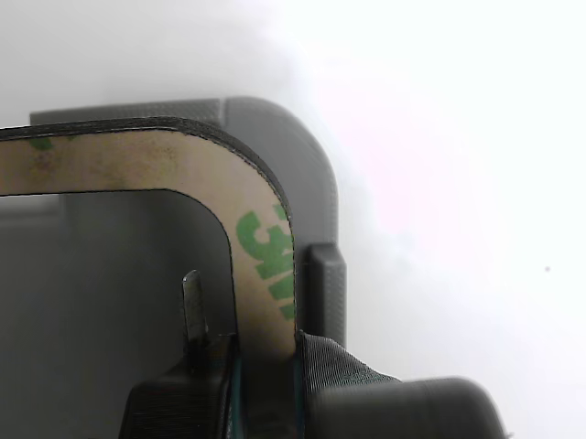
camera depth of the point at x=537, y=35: 0.230 meters
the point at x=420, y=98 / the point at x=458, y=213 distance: 0.048 meters
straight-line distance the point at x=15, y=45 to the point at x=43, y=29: 0.014 meters
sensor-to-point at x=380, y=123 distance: 0.235 meters
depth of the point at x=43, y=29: 0.216 meters
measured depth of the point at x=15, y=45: 0.217 meters
